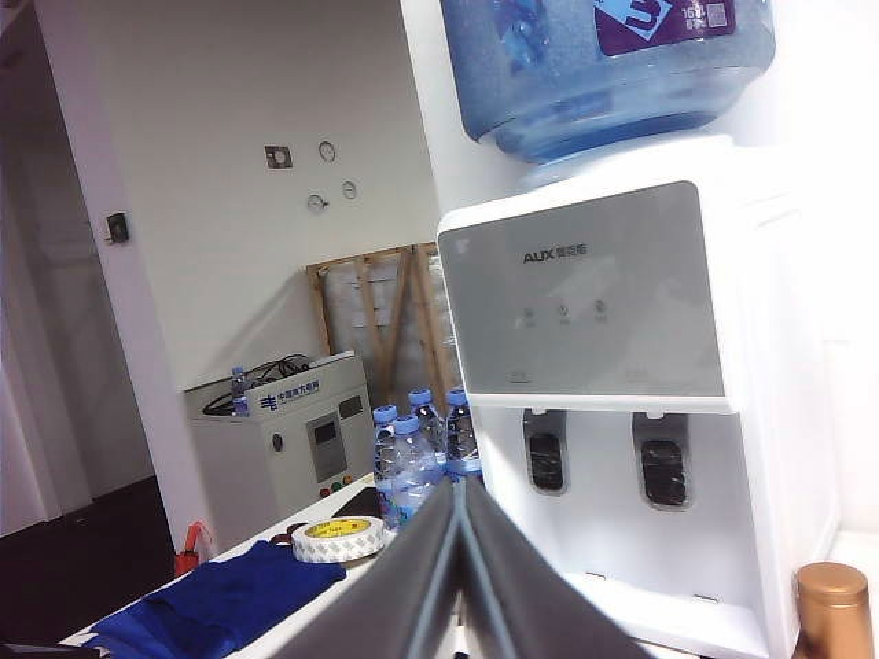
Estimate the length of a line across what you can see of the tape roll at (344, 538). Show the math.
True size: about 10.9 cm
Edges: (291, 542), (382, 537)
Apparent size = sqrt((382 - 291)^2 + (542 - 537)^2) = 91 px
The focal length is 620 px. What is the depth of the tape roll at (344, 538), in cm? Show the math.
Depth = focal length * true size / apparent size = 620 * 10.9 / 91 = 74.3 cm
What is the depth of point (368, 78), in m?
2.720
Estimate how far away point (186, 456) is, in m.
2.235
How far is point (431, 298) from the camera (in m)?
2.057
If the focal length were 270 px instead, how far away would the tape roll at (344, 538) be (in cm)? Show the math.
Depth = focal length * true size / apparent size = 270 * 10.9 / 91 = 32.3 cm
